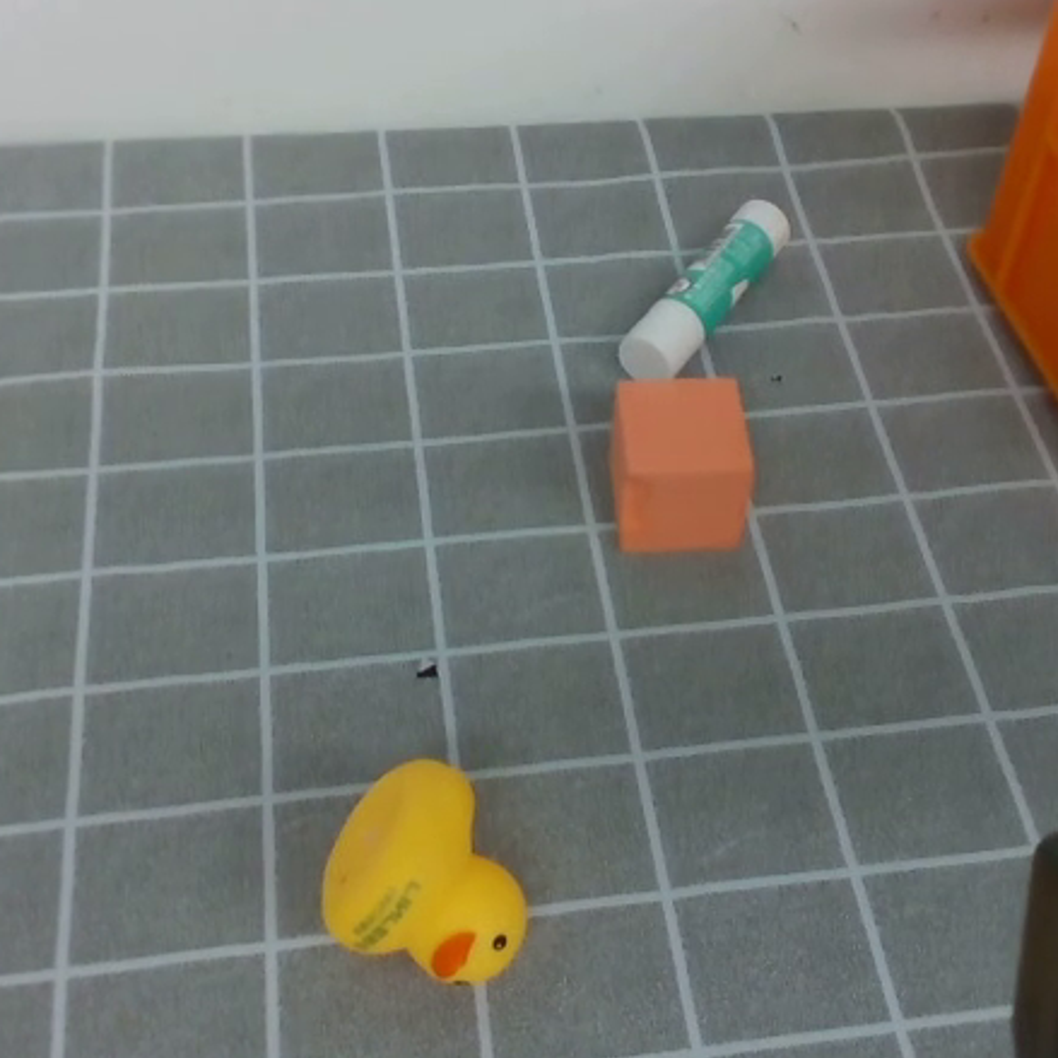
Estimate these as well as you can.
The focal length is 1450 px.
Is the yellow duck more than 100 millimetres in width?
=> No
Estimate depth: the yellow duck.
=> 336 millimetres
